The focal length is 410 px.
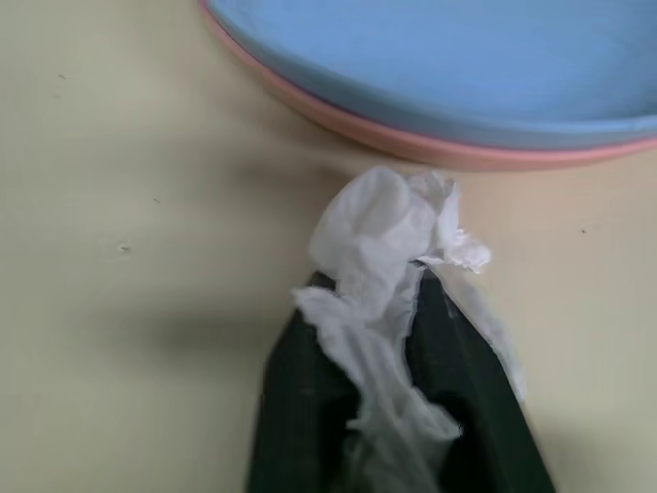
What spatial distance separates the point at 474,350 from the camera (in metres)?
0.06

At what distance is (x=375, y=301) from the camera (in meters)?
0.07

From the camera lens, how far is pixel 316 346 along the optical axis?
0.211 ft

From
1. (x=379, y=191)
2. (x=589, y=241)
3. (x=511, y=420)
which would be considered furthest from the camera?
(x=589, y=241)

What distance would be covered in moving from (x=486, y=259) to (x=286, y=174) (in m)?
0.06

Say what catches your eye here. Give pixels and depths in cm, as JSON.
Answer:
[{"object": "tissue", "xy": [384, 237], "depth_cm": 7.6}]

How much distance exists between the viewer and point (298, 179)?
123 mm

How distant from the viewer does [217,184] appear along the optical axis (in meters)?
0.12

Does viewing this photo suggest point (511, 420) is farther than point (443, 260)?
No

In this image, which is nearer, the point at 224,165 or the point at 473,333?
the point at 473,333

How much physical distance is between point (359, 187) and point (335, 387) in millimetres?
39

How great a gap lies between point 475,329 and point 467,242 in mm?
27

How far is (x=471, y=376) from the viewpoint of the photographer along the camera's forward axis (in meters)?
0.06

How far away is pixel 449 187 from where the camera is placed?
84 mm

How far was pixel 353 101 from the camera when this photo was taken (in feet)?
0.28

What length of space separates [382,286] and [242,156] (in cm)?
7.6

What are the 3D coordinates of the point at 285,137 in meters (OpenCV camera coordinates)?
(-0.012, -0.035, 0.130)

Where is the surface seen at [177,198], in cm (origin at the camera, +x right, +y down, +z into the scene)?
(-4.5, -1.5, 12.3)
